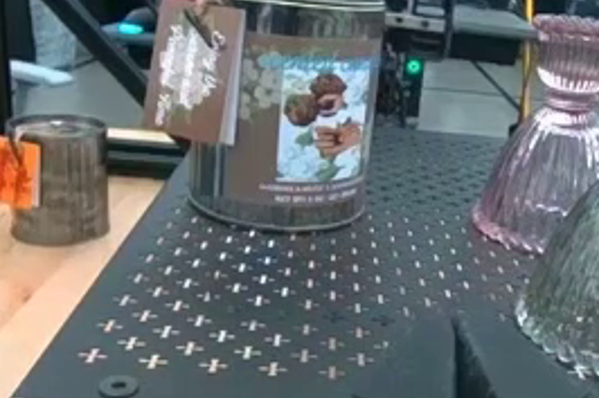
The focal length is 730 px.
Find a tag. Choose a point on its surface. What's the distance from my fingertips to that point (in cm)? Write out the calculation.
Where the fingertips would meet: at (451, 335), depth ≈ 10.9 cm
Tag: at (14, 174), depth ≈ 55.1 cm
Forward = object depth − fingertip depth = 55.1 − 10.9 = 44.2 cm
Right of the fingertips ≈ -28.8 cm
Down from the fingertips ≈ -4.6 cm
Distance = √(forward² + right² + down²) = √(44.2² + (-28.8)² + (-4.6)²) = 53.0 cm
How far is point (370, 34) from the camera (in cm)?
28.4
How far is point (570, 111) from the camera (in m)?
0.30
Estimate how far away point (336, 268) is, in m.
0.27
